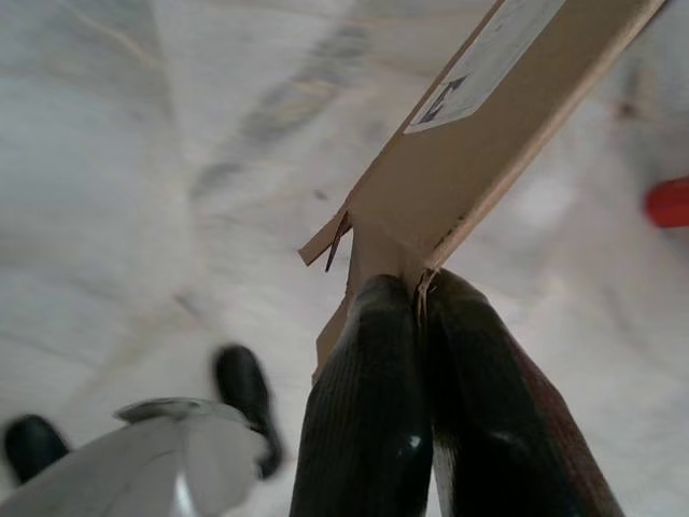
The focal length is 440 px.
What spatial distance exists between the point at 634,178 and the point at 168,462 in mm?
969

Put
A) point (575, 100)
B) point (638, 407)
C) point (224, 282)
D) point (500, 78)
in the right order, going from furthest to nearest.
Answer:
1. point (638, 407)
2. point (224, 282)
3. point (500, 78)
4. point (575, 100)

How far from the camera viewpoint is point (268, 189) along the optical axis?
0.690 metres

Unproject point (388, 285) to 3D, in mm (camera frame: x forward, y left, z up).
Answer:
(78, -8, -6)

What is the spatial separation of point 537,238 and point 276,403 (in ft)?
1.866

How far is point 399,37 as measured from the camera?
2.609 feet

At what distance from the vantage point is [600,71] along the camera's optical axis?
0.075 metres

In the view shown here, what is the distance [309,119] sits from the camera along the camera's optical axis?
2.327 feet

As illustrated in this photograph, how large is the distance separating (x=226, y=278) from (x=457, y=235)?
632mm

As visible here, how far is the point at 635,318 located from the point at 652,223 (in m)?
0.195

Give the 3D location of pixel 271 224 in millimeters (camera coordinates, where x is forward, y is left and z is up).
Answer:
(689, 112, 48)

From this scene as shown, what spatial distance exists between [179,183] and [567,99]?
0.670 m

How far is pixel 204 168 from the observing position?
2.221 ft

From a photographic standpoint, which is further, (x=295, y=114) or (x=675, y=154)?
(x=675, y=154)

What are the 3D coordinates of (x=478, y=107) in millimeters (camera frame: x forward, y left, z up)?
(118, -37, 41)

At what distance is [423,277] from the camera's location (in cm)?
8.0

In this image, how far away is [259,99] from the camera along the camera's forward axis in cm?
69.6

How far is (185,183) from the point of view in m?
0.673

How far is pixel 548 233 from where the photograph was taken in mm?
839

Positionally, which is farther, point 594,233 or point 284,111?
point 594,233

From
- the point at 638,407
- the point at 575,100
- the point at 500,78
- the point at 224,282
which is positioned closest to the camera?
the point at 575,100

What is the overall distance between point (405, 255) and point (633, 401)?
0.976 m
